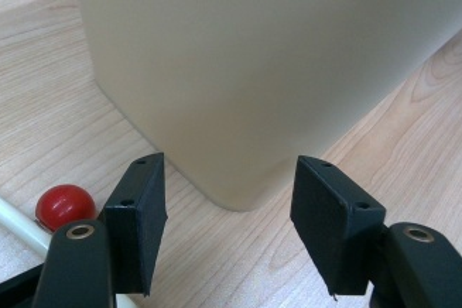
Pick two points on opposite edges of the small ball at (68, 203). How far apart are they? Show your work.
True size: about 2.5 cm
Endpoints: (35, 215), (91, 196)
Apparent size = sqrt((91 - 35)^2 + (215 - 196)^2) = 59 px
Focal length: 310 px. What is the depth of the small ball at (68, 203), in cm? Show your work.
Distance from the camera = focal length * true size / apparent size = 310 * 2.5 / 59 = 13.1 cm
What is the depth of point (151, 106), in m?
0.153
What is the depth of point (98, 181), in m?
0.162
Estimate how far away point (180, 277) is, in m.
0.147
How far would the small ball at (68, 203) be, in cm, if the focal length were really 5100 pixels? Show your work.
Distance from the camera = focal length * true size / apparent size = 5100 * 2.5 / 59 = 216.1 cm
